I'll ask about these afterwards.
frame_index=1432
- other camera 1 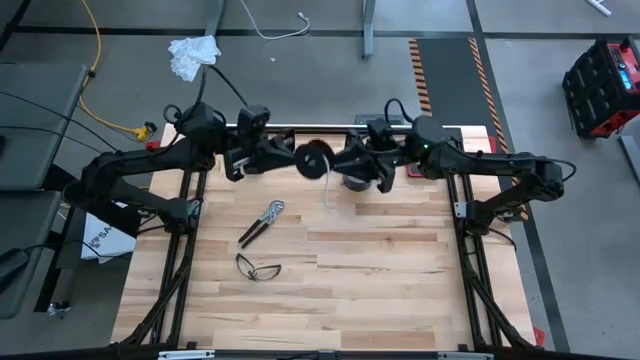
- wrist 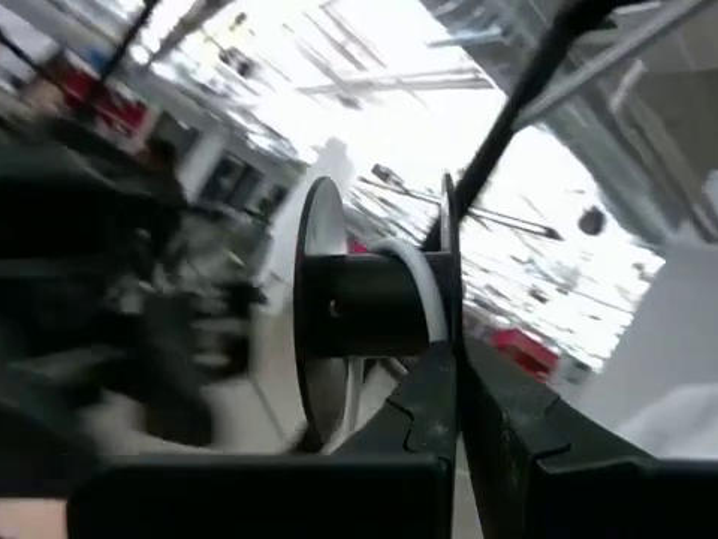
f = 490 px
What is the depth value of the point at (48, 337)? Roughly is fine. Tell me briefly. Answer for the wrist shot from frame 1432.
Depth: 0.2m.

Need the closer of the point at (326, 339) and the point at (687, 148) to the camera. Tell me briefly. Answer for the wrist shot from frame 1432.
Pretty sure it's the point at (326, 339).

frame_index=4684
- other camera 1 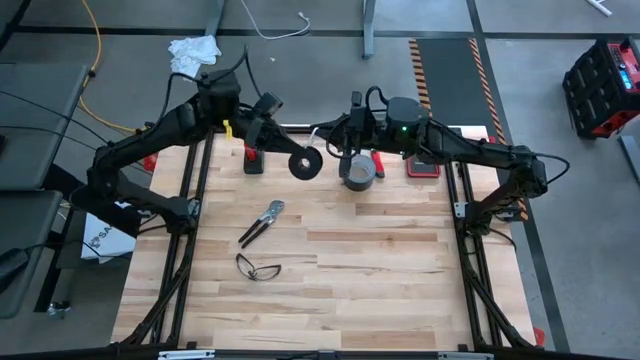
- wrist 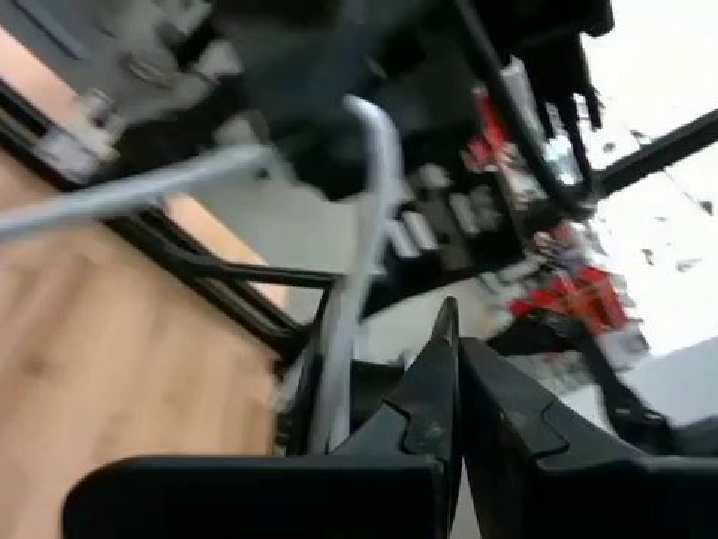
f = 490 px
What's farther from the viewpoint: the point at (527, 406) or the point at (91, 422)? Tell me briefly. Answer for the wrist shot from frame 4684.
The point at (91, 422) is deeper.

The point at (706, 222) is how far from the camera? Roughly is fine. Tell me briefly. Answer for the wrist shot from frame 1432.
I'd estimate 2.8m.

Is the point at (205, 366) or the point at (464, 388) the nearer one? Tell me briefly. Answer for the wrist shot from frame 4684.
The closer one is the point at (464, 388).

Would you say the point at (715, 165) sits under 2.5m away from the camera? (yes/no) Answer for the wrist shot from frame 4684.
No

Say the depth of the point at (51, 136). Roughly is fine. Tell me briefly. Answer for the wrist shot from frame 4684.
0.6m.

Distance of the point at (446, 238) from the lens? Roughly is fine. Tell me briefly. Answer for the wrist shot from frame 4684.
Close to 0.2m.

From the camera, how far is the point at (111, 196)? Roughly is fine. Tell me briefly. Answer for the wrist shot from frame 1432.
I'd estimate 0.2m.

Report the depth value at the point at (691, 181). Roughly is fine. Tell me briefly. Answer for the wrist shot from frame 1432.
About 2.7m.

